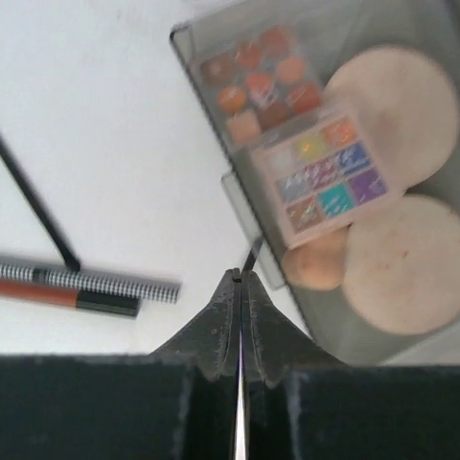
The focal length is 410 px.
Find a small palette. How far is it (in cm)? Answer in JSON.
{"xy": [328, 179], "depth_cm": 24.1}
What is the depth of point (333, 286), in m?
0.24
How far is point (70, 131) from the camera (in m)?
0.27
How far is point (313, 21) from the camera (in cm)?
27.6
